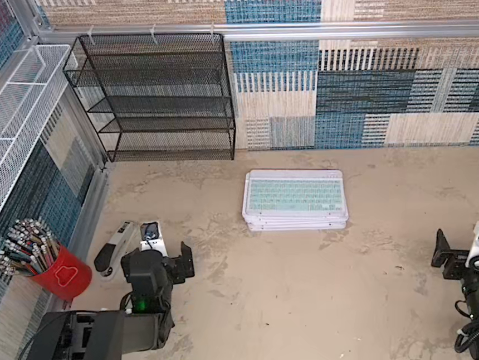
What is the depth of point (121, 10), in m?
0.927
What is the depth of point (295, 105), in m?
1.157
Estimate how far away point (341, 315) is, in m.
0.923
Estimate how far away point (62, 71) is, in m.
0.867
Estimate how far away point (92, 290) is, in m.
0.975
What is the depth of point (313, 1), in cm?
92.7
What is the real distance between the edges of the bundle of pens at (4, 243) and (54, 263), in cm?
10.0
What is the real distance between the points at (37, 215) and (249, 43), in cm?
63.5
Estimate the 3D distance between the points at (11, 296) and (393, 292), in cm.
81.3
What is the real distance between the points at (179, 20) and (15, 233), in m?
0.566
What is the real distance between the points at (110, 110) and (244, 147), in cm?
37.8
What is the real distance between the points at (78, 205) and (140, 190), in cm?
17.7
